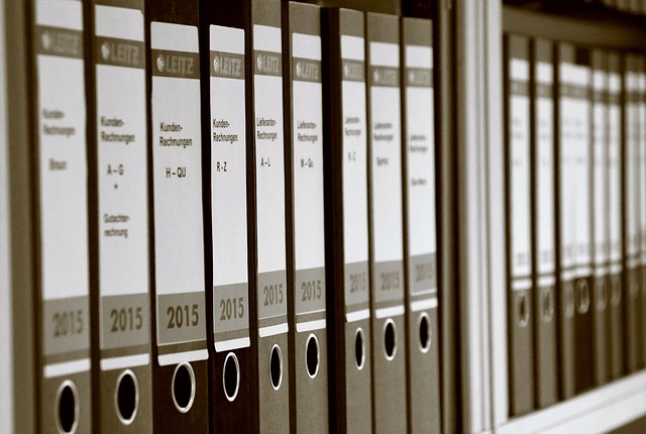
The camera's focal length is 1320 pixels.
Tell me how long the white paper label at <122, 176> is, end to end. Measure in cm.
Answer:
18.9
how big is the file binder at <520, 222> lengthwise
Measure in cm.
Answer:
30.2
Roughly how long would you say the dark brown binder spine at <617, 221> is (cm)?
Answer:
29.5
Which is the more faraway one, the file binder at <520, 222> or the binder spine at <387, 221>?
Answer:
file binder
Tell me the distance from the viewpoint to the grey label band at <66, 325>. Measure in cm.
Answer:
71.1
